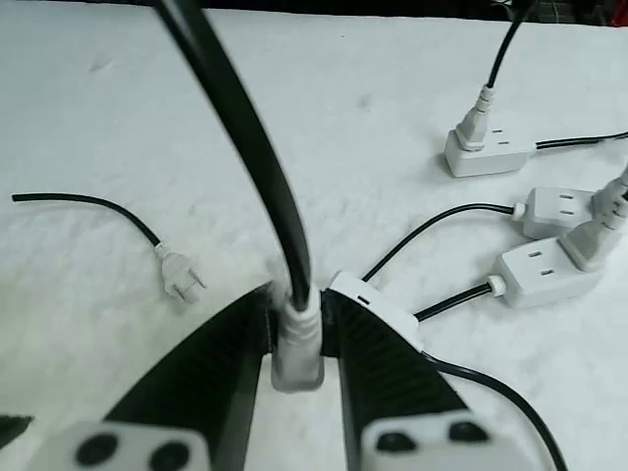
Question: How far from the white two-prong plug at x=293, y=346 is the spot at x=197, y=94? Tell me briefly.
Answer: 0.326 m

Question: In terms of distance from the camera, does the spot at x=451, y=396 exceed the white two-prong plug at x=293, y=346?
Answer: No.

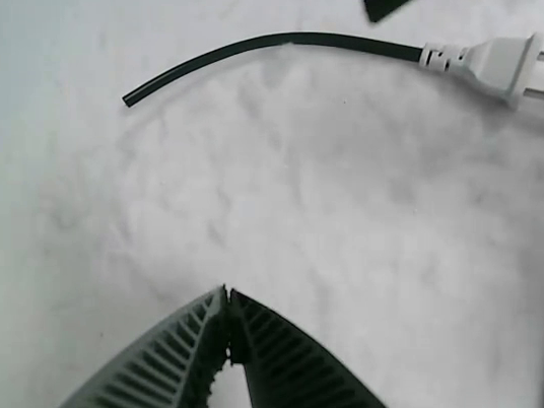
Question: How far from the spot at x=366, y=88 is the loose plug at x=498, y=66? Tell me briefly.
Answer: 0.040 m

Question: In terms of distance from the camera, does the spot at x=58, y=11 exceed the loose plug at x=498, y=66?
Answer: Yes.

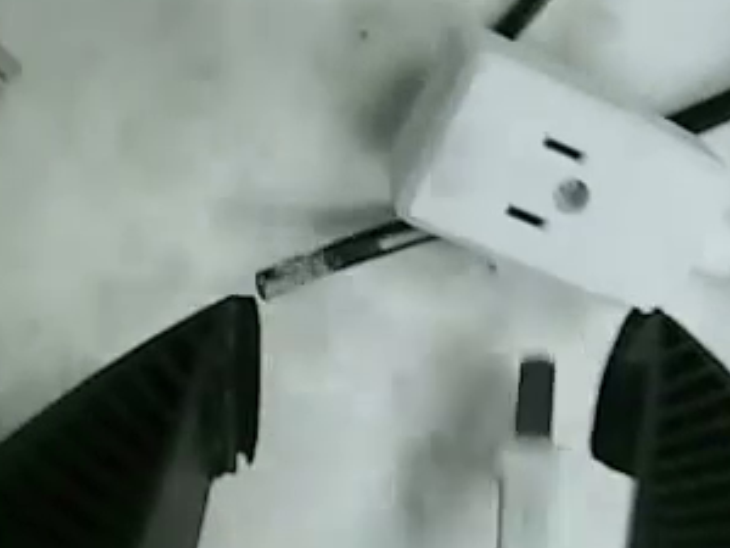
Question: How far from the spot at x=672, y=232 is the white outlet socket at x=573, y=176? Tell me briefly.
Answer: 0.019 m

Question: In terms of distance from the camera, does the spot at x=378, y=427 exceed the white outlet socket at x=573, y=176?
Answer: Yes.

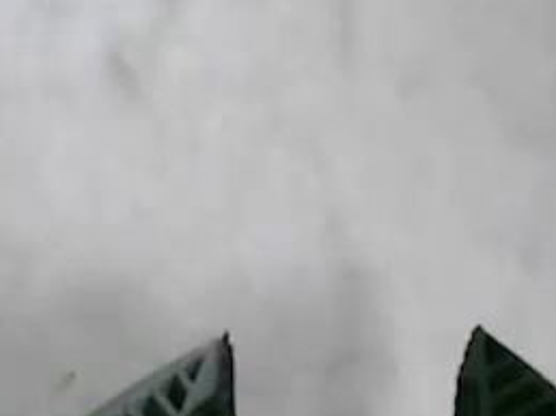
Question: How far from the spot at x=218, y=292 is the spot at x=304, y=307? Tell me briefly.
Answer: 0.012 m

